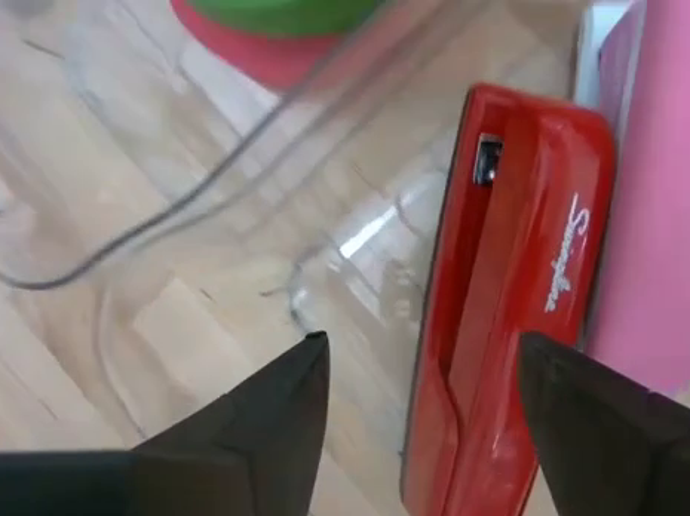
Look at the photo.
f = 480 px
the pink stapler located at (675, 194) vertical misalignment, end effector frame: up by 28 mm
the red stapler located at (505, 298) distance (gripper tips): 54 mm
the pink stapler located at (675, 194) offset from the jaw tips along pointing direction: 41 mm
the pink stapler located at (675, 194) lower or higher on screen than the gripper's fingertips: higher
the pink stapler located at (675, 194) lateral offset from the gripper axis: right by 74 mm
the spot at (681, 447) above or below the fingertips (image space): below
